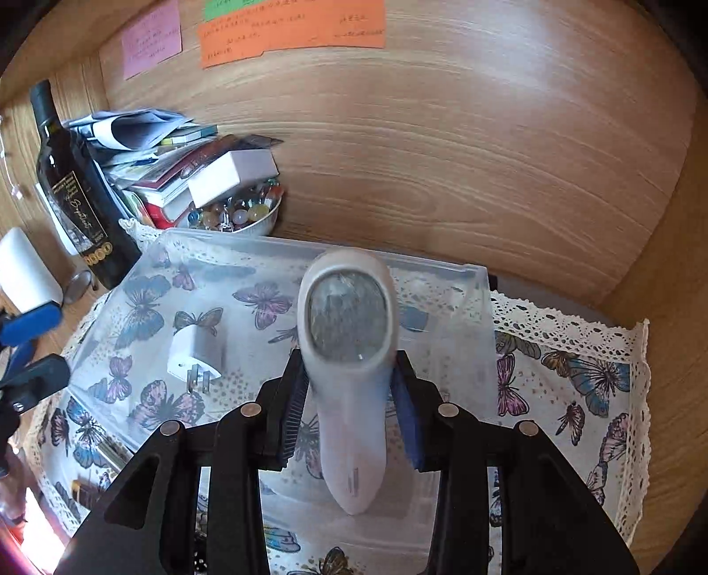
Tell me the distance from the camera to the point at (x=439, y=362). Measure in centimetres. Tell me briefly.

Roughly 19.7 centimeters from the viewpoint.

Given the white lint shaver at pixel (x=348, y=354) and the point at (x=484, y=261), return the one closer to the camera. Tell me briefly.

The white lint shaver at pixel (x=348, y=354) is closest.

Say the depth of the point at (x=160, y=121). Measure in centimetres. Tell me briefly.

Approximately 23.0 centimeters.

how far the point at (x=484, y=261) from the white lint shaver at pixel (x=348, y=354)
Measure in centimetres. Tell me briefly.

Around 23.6 centimeters, point to point.

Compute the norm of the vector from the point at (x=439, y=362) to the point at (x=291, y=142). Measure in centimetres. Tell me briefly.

Estimated: 25.3 centimeters.

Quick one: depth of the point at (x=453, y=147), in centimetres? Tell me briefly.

Close to 20.2 centimeters.

